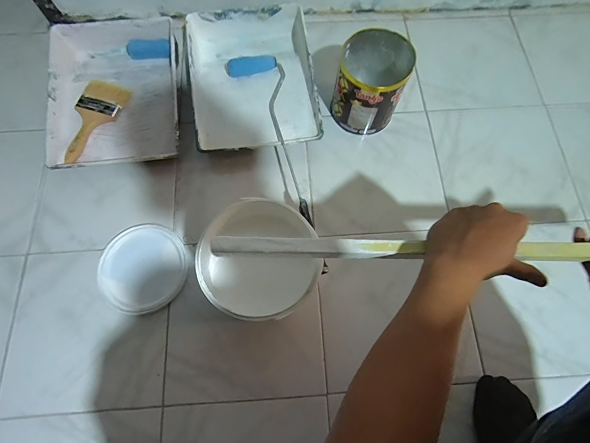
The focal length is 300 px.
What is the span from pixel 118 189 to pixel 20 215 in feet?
0.72

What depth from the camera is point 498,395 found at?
0.57m

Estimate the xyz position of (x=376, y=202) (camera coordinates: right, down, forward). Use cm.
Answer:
(18.3, -4.3, 68.3)

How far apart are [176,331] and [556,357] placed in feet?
2.45

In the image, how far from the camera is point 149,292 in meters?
0.61

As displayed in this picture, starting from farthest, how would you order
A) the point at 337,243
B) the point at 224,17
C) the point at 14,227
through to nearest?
the point at 224,17 > the point at 14,227 > the point at 337,243

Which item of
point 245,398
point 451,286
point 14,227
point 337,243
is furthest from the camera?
point 14,227

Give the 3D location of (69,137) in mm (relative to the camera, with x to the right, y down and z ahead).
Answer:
(-512, -190, 689)

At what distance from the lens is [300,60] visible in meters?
0.78

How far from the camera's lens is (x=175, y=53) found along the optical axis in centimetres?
72.7

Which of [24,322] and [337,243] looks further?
[24,322]

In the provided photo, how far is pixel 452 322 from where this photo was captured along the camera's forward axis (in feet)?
1.02

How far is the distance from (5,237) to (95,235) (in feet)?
0.65

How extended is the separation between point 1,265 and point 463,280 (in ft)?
2.80

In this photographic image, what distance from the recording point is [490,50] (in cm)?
84.0

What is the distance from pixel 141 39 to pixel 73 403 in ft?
2.74

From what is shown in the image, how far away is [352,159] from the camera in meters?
0.73

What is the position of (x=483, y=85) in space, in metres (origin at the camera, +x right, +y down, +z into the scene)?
(0.490, -0.353, 0.788)

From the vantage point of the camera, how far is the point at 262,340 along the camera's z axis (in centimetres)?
58.7

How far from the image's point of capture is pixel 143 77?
2.582 ft

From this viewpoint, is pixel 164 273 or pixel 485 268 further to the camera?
pixel 164 273

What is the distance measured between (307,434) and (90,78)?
0.93 meters
